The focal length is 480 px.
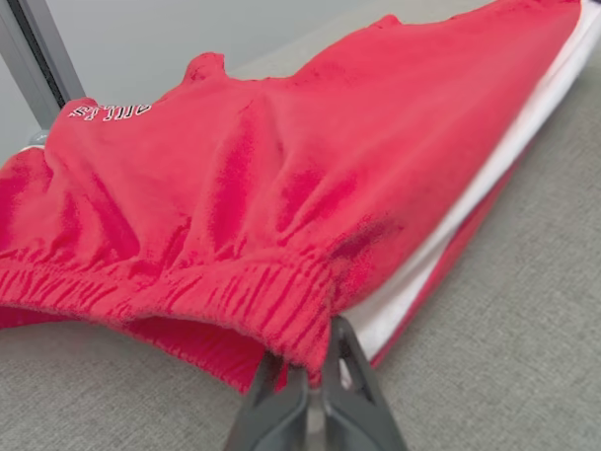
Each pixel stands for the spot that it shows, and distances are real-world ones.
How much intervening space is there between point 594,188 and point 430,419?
14.2 cm

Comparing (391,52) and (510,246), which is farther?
(391,52)

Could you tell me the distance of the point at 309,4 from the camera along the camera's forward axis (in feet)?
2.59

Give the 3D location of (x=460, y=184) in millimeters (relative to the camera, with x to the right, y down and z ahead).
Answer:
(64, -16, 194)

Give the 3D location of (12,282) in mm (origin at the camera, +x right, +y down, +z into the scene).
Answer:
(-99, 20, 168)

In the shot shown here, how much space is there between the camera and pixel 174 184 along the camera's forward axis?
0.732 ft

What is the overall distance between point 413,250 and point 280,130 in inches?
3.40

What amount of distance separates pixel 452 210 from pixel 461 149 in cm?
2.8

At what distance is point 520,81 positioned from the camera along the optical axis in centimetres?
23.5

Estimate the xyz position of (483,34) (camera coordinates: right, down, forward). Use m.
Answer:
(0.102, -0.106, 0.278)

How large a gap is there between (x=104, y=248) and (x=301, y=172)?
0.08 metres

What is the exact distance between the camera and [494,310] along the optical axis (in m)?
0.18

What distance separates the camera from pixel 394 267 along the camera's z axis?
6.34 inches

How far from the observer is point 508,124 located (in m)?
0.22

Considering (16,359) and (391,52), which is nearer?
(16,359)

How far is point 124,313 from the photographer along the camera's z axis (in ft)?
0.47

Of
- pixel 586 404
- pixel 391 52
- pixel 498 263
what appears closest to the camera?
pixel 586 404

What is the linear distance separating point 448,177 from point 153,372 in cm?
13.4

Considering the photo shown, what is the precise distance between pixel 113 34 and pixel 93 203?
475mm

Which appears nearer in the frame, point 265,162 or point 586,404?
point 586,404

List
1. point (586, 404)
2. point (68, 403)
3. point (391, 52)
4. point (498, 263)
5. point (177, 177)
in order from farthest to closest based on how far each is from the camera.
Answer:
point (391, 52), point (177, 177), point (498, 263), point (68, 403), point (586, 404)

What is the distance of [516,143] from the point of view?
22.0 centimetres

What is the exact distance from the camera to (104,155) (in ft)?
0.82
